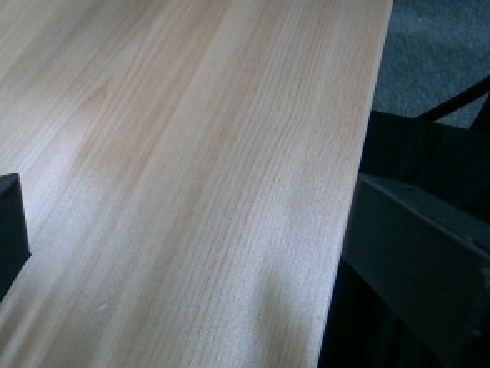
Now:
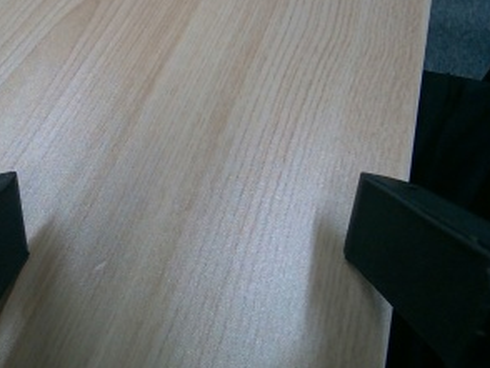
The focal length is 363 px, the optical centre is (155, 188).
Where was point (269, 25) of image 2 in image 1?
[239, 109]
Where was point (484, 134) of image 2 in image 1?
[453, 179]
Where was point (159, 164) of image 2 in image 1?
[148, 227]
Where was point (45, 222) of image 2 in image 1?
[63, 273]
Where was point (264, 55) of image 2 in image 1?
[234, 135]
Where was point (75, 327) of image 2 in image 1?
[84, 352]
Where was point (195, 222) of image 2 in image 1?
[174, 273]
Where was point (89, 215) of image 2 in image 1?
[95, 268]
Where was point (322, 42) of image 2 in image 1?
[282, 122]
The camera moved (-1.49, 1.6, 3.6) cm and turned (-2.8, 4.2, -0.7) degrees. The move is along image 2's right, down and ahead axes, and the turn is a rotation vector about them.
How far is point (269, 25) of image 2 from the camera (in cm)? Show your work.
Same point in image 1: (239, 109)
Lens distortion: small
With the camera's turn undone = (239, 109) rotated by (2.8, -4.2, 0.7) degrees = (213, 92)
Shift in y = 92 − 25 = 67 px
Pixels from centre = 92 − 188 = -96 px
Depth = (focal length × move down − pixels from centre × move ahead) ÷ shift = (363 × 1.6 − (-96) × 3.6) ÷ 67 = (580.8 − (-345.6)) ÷ 67 = 926.4 ÷ 67 = 13.8 cm
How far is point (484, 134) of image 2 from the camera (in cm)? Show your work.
Same point in image 1: (453, 179)
Lens distortion: small
With the camera's turn undone = (453, 179) rotated by (2.8, -4.2, 0.7) degrees = (412, 165)
Shift in x = 412 − 484 = -72 px
Pixels from centre = 412 − 155 = 257 px
Depth = (focal length × move right − pixels from centre × move ahead) ÷ shift = (363 × (-1.49) − 257 × 3.6) ÷ (-72) = (-540.87 − 925.2) ÷ (-72) = -1466.07 ÷ (-72) = 20.4 cm
